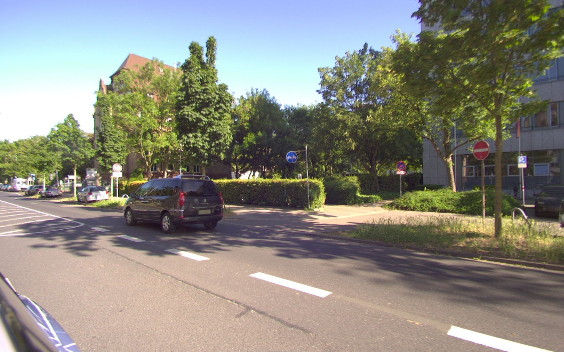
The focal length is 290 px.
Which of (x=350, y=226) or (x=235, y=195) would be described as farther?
(x=350, y=226)

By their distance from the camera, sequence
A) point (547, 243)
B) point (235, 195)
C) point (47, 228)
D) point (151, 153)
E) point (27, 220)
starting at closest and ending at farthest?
1. point (547, 243)
2. point (235, 195)
3. point (47, 228)
4. point (27, 220)
5. point (151, 153)

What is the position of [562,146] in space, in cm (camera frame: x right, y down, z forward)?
(2250, -217, 2312)

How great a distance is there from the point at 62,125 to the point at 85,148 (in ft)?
9.06

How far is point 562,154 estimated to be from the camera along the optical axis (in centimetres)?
2319

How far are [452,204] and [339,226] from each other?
30.3ft

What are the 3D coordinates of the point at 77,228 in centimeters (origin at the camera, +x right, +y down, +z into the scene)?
(-681, 179, 998)

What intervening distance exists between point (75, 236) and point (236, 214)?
466cm

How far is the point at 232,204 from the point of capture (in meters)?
8.96

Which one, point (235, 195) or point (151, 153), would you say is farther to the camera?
point (151, 153)

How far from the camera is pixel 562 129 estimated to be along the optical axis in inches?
912

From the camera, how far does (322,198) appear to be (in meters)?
16.1

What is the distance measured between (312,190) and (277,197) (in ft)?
7.42

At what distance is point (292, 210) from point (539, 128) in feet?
76.0

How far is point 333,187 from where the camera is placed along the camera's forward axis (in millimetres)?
20548

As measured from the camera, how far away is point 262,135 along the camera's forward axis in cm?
3511

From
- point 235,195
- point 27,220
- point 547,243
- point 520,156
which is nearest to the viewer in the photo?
point 547,243

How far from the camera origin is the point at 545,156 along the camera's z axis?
28.5m

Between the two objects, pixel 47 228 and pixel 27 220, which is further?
pixel 27 220

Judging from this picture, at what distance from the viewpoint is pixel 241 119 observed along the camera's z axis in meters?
42.4

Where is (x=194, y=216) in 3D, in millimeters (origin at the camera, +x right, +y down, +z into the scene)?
(-2326, 1109, 8141)

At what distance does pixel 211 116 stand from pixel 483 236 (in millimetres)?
11211

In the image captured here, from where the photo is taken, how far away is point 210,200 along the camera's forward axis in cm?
848
